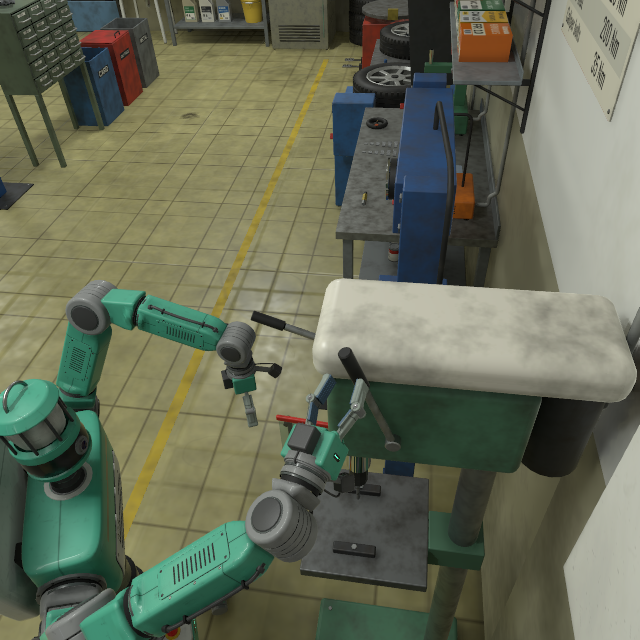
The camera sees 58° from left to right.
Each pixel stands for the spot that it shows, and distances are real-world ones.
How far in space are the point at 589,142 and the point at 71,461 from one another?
1285mm

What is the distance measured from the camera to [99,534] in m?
1.165

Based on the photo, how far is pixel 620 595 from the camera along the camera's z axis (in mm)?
563

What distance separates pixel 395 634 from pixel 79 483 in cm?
135.7

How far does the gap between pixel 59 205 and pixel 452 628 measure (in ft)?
13.156

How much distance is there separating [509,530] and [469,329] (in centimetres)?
115.1

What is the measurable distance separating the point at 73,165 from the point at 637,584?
5305 mm

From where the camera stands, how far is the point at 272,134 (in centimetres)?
528.9

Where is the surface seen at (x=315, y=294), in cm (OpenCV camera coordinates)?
(-2.8, -15.7, 354.7)

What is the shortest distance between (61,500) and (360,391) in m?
0.776

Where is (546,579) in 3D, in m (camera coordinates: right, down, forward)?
(0.531, 0.609, 1.350)

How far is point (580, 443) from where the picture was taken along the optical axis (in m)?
1.010

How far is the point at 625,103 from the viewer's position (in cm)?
107.1

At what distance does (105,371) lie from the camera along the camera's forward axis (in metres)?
3.127

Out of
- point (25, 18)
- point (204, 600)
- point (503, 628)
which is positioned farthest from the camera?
point (25, 18)

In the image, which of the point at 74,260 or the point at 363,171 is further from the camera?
the point at 74,260

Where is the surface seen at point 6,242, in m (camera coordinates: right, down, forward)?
(-2.241, -0.554, 4.114)

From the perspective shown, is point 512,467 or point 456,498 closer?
point 512,467

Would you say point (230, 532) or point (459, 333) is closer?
point (230, 532)

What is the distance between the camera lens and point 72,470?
114.3 centimetres

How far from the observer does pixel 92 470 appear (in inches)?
50.10

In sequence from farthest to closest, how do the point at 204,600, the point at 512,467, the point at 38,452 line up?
the point at 38,452, the point at 512,467, the point at 204,600

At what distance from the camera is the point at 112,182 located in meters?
4.720
